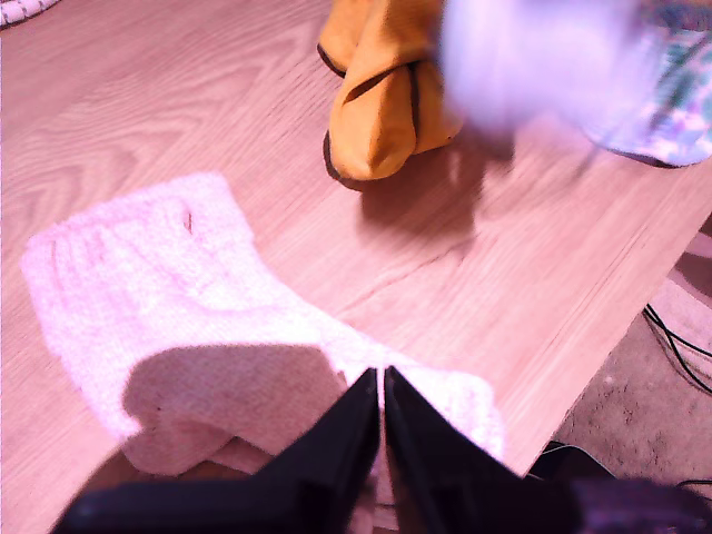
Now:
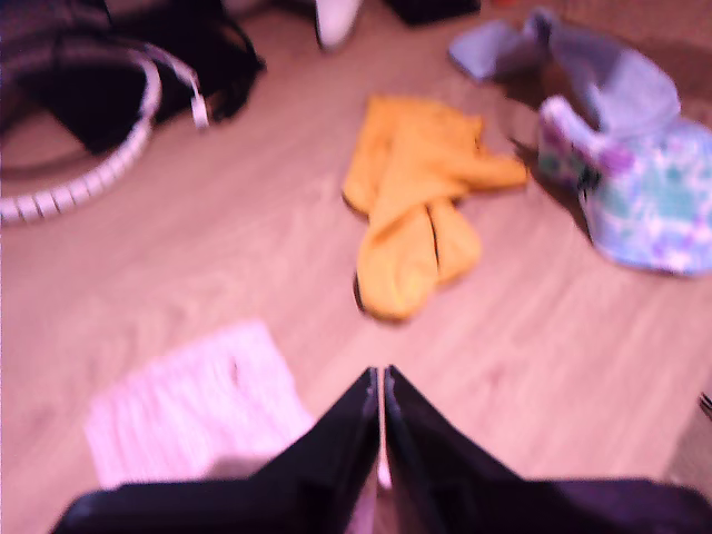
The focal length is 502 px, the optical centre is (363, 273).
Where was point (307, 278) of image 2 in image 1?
[273, 133]
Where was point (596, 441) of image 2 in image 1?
[555, 316]
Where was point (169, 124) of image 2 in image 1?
out of view
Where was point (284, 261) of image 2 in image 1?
[248, 113]
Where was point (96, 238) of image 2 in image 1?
[35, 68]
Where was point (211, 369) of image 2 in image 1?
[163, 216]
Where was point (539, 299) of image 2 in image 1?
[517, 176]
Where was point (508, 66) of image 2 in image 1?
out of view
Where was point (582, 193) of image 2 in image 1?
hidden
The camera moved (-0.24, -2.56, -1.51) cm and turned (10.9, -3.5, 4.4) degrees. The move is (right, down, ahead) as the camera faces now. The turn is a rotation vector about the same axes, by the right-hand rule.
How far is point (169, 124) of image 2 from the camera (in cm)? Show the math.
Same point in image 1: out of view, so can't triangulate
Depth: about 44.8 cm
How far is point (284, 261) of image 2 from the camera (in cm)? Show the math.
Same point in image 1: (248, 113)
Lens distortion: small
Corrected for the turn = (248, 113) rotated by (-10.9, 3.5, -4.4) degrees = (276, 222)
Parallax in y = 222 - 261 = -39 px
Pixels from centre = 222 - 273 = -51 px
Depth = (focal length * move down - pixels from centre * move ahead) / parallax = (502 * (-2.56) - (-51) * (-1.51)) / (-39) = (-1285.12 - 77.01) / (-39) = -1362.13 / (-39) = 34.9 cm
